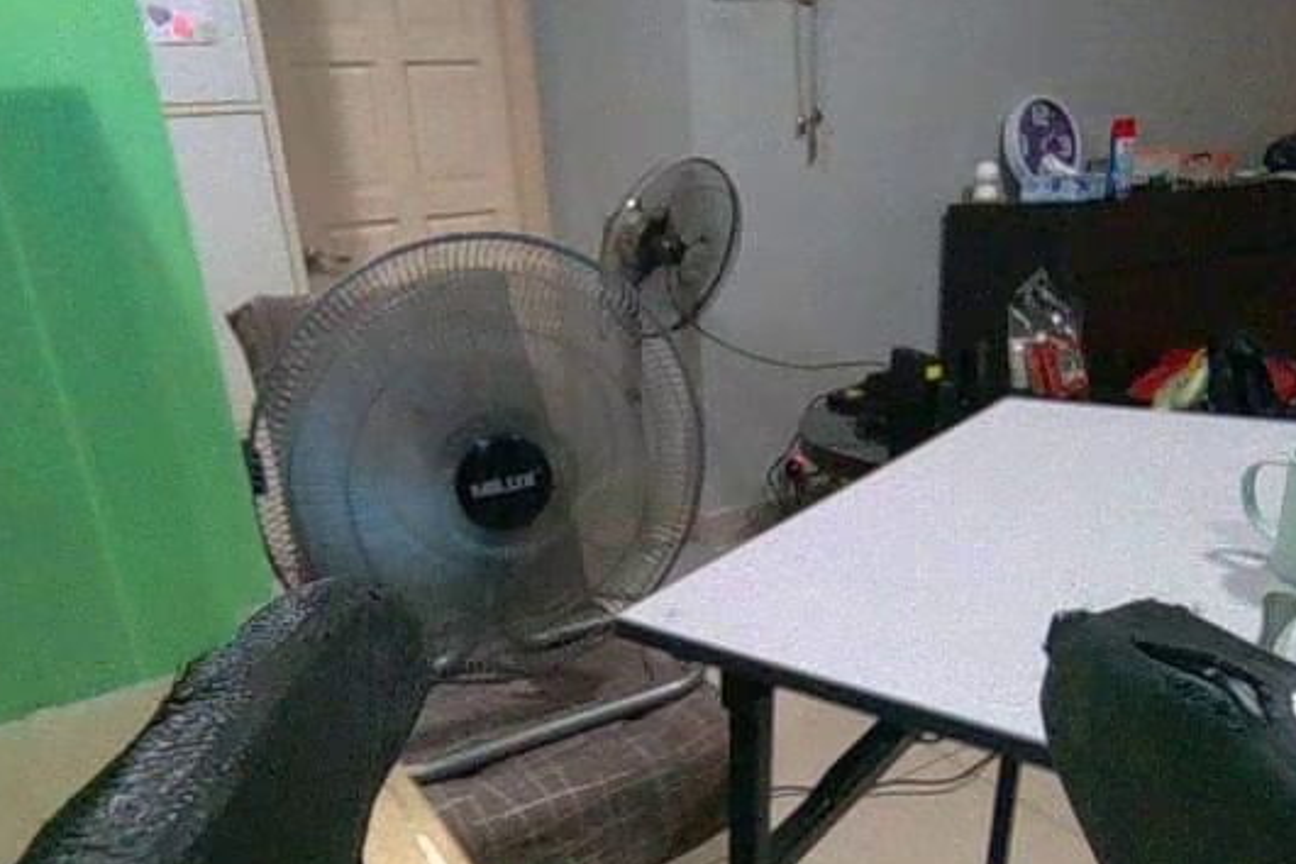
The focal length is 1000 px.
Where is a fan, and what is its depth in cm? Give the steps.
Position in the image: (477, 433)
Endpoints: (290, 335), (675, 557)
Apparent size = sqrt((675 - 290)^2 + (557 - 335)^2) = 444 px
Physical size ≈ 43.0 cm
Distance = focal length * physical size / apparent size = 1000 * 43.0 / 444 = 96.8 cm
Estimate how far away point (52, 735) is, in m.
0.548
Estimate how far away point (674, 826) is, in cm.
97.1
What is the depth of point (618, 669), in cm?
107.4
